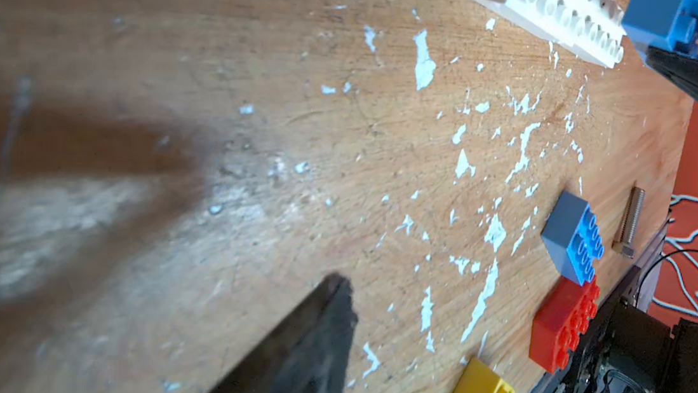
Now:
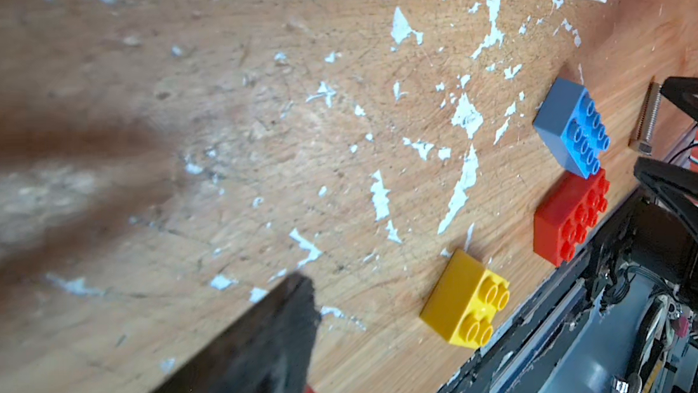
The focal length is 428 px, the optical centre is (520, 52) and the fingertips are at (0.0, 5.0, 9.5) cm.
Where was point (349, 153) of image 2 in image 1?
[413, 273]
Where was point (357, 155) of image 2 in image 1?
[418, 274]
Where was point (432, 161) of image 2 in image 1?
[466, 275]
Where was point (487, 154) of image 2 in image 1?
[505, 265]
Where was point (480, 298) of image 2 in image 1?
out of view
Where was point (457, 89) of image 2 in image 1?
[492, 210]
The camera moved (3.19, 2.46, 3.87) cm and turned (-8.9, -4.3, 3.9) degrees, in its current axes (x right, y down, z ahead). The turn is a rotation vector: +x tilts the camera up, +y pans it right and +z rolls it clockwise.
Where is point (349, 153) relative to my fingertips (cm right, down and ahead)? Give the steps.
In image 1: (413, 273)
Lens distortion: small
Corrected for the turn = (413, 273) rotated by (8.9, 4.3, -3.9) degrees = (464, 197)
Shift in x = 464 − 349 = 115 px
Pixels from centre = 464 − 520 = -56 px
Depth = (focal length × move right − pixels from centre × move ahead) / shift = (428 × 3.19 − (-56) × 3.87) / 115 = (1365.32 − (-216.72)) / 115 = 1582.04 / 115 = 13.8 cm
Right of the camera ≈ -5.5 cm
Down from the camera ≈ 3.0 cm
From the fingertips = (right, down, depth) − fingertips = (-5.5, 3.0, 13.8) − (0.0, 5.0, 9.5) = (-5.5, -2.0, 4.3) cm
Would closing now pinch that exact spot? no
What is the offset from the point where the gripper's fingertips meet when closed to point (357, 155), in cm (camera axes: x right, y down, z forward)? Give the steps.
In image 1: (418, 274)
Lens distortion: small
Corrected for the turn = (418, 274) rotated by (8.9, 4.3, -3.9) degrees = (469, 198)
Shift in x = 469 − 357 = 112 px
Pixels from centre = 469 − 520 = -51 px
Depth = (focal length × move right − pixels from centre × move ahead) / shift = (428 × 3.19 − (-51) × 3.87) / 112 = (1365.32 − (-197.37)) / 112 = 1562.69 / 112 = 14.0 cm
Right of the camera ≈ -5.3 cm
Down from the camera ≈ 3.1 cm
From the fingertips = (right, down, depth) − fingertips = (-5.3, 3.1, 14.0) − (0.0, 5.0, 9.5) = (-5.3, -1.9, 4.5) cm
Would closing now pinch that exact spot? no
